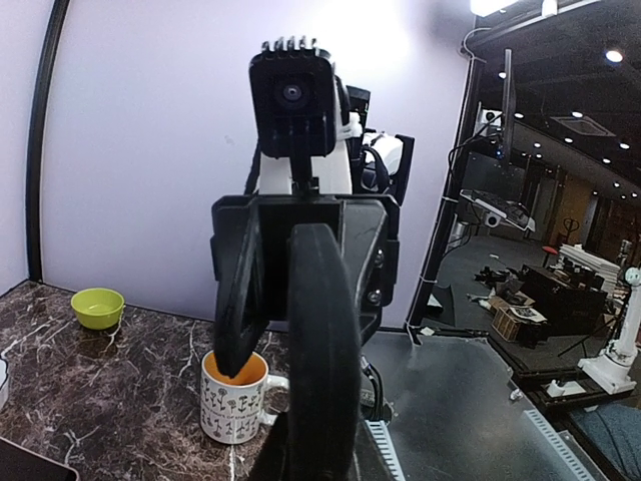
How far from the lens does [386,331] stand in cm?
83.9

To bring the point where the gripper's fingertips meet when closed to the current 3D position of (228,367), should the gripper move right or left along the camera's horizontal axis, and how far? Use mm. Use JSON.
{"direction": "left", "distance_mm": 31}

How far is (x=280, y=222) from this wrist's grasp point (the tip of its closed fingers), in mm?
102

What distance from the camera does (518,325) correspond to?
261.0 cm

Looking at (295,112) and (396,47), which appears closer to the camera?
(295,112)

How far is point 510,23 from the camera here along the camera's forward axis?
0.481 meters

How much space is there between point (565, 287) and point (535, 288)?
378 millimetres

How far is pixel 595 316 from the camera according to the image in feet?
9.380

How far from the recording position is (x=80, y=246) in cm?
72.9

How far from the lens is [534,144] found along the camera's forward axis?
4.177 m

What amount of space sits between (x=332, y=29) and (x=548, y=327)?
3282mm

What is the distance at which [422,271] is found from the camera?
810mm

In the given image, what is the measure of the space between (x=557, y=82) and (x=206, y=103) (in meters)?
4.574

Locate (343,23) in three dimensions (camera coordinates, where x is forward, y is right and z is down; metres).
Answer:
(0.634, 0.065, -0.468)

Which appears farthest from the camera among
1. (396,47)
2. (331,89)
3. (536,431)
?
(396,47)

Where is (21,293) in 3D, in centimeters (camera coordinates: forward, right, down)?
(59.7, -68.1, 11.9)

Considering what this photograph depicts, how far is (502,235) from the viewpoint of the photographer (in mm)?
5257

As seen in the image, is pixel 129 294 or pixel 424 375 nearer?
pixel 424 375

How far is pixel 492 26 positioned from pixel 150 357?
93.7 centimetres

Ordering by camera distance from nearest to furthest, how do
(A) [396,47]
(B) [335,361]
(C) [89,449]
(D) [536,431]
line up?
(B) [335,361], (C) [89,449], (D) [536,431], (A) [396,47]

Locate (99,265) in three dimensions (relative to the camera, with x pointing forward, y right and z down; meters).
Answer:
(0.746, -0.532, 0.057)

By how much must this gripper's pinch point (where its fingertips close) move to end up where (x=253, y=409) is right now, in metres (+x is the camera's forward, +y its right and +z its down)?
(0.319, -0.079, 0.165)

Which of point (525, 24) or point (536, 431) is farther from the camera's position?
point (536, 431)

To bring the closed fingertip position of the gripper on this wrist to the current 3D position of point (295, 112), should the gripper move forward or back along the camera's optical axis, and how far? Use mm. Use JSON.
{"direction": "forward", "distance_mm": 49}

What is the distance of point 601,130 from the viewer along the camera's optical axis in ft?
11.567

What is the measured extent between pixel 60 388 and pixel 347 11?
89.2 cm

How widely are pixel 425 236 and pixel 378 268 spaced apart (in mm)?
658
